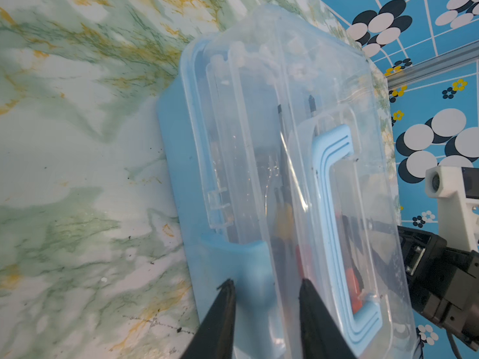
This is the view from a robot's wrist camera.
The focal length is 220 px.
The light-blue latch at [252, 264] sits 0.012 m from the gripper's fingertips.
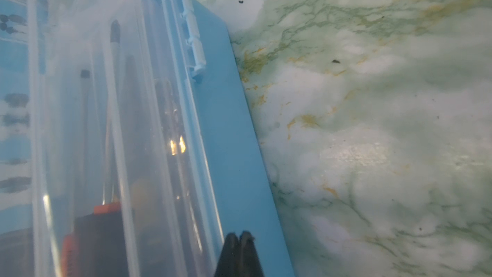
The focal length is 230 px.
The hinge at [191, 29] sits 0.099 m from the gripper's fingertips.
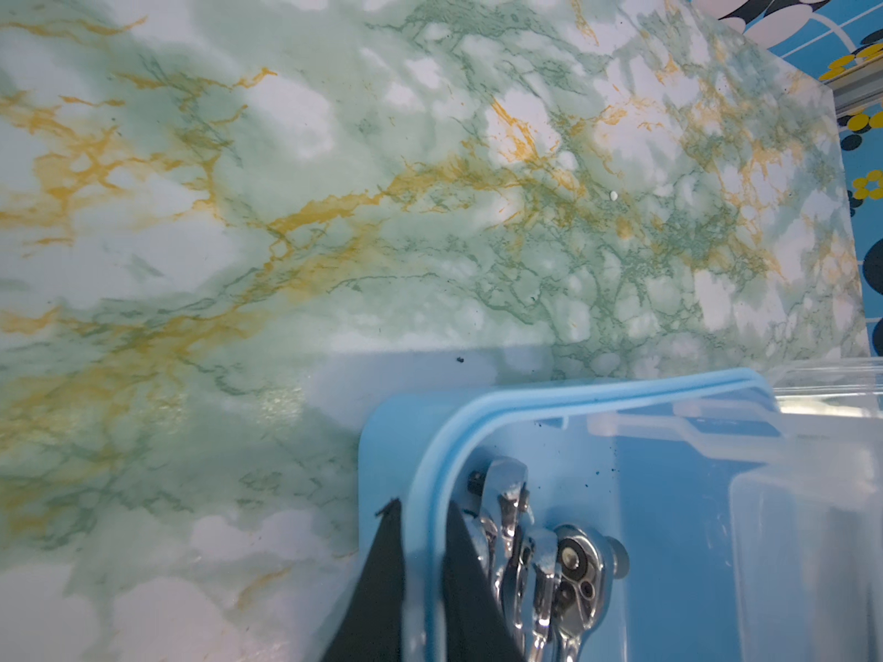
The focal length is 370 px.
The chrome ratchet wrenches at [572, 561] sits 0.098 m from the gripper's fingertips.
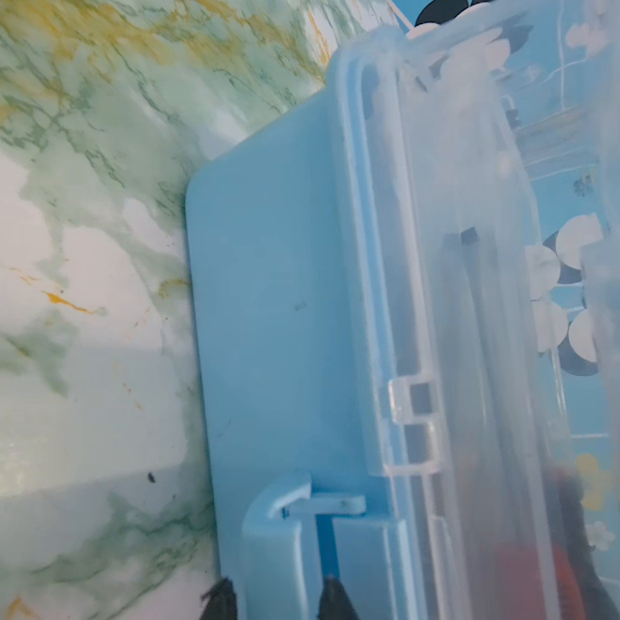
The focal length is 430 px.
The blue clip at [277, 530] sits 0.017 m from the gripper's fingertips.
